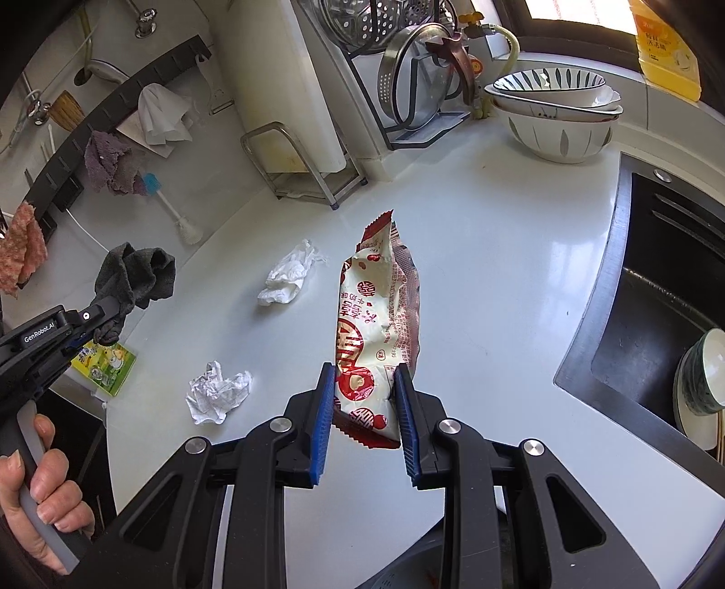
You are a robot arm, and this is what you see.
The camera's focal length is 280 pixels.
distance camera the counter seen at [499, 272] 239 mm
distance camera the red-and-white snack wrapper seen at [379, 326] 129 mm
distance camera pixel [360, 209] 395 mm
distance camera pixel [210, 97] 347 mm
